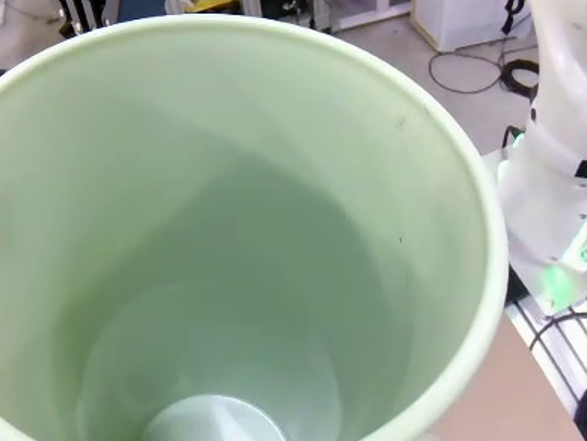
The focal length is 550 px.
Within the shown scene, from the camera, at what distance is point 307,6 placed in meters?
1.983

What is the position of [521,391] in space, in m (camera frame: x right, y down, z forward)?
(0.185, 0.135, 0.400)

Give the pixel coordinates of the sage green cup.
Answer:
(202, 275)

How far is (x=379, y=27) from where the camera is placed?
2.228 m

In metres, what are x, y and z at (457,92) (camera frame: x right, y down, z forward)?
(0.622, -0.479, 1.966)

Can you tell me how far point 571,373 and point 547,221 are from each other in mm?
174

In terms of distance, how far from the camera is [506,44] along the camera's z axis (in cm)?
212.8

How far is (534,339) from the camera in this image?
57.6cm

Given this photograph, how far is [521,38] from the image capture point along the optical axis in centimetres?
212.9

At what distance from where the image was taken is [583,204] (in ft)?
1.785

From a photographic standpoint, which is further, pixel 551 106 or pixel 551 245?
pixel 551 245

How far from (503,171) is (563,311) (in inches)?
7.49

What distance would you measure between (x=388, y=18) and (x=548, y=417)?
85.15 inches

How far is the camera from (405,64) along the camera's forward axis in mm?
2077

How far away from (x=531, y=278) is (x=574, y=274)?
55 millimetres

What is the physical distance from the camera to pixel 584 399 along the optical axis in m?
0.516
